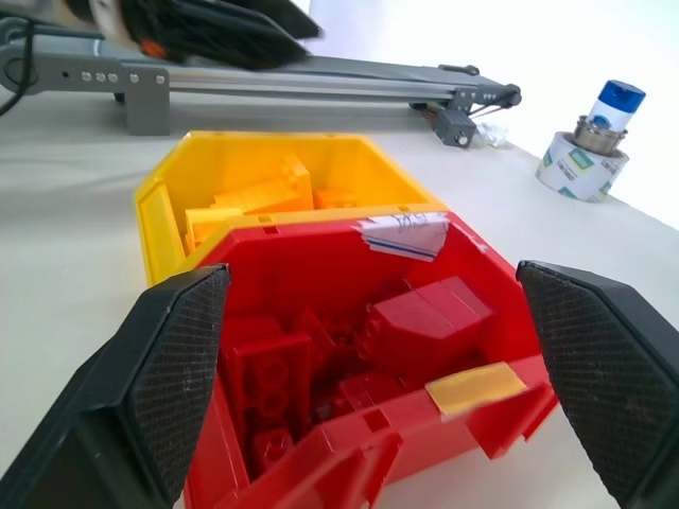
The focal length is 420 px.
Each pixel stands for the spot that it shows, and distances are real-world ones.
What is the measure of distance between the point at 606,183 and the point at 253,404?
1.821 ft

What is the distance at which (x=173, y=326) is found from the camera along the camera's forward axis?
0.07m

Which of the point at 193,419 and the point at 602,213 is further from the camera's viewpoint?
the point at 602,213

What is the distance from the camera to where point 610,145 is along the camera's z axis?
1.722ft

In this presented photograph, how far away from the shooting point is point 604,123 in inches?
20.38

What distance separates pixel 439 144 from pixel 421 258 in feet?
1.34

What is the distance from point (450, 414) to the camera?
0.14 meters

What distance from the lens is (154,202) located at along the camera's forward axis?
10.35 inches

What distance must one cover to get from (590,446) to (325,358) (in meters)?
0.14

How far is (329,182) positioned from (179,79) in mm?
213

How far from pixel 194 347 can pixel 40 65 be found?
1.312ft

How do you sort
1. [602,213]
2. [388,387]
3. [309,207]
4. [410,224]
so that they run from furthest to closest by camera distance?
[602,213] > [309,207] > [410,224] > [388,387]

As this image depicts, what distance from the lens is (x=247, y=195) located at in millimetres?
291

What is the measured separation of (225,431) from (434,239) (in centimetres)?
15.5

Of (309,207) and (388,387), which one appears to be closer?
(388,387)

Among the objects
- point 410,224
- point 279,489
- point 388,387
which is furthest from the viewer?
point 410,224

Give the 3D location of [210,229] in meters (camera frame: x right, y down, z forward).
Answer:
(-0.068, -0.013, 0.229)

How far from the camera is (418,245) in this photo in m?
0.24

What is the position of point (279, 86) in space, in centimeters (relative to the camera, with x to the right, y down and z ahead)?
(-6.4, -19.3, 48.3)

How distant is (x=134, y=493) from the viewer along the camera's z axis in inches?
2.38

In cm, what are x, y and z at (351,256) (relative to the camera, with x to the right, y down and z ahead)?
(0.9, 0.1, 22.4)

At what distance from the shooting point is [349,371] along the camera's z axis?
0.21 metres

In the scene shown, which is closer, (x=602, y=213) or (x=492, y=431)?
(x=492, y=431)
